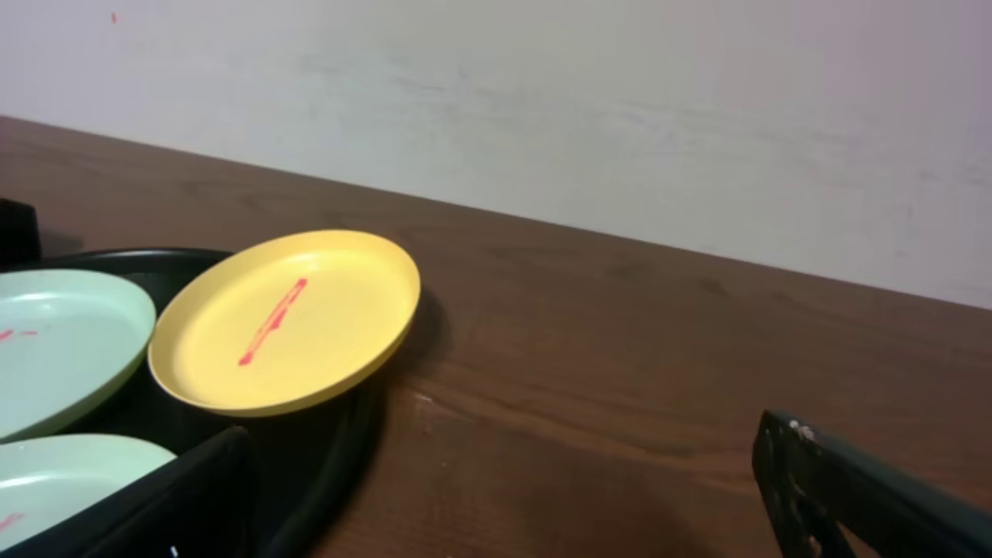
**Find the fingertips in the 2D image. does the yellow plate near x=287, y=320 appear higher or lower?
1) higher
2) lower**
1

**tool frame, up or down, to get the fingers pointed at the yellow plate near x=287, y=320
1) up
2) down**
2

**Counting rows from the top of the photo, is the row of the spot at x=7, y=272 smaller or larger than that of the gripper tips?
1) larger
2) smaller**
2

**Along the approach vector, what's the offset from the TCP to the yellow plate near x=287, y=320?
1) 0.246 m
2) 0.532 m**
1

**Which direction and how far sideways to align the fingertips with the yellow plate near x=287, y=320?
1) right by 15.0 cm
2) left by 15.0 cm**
2

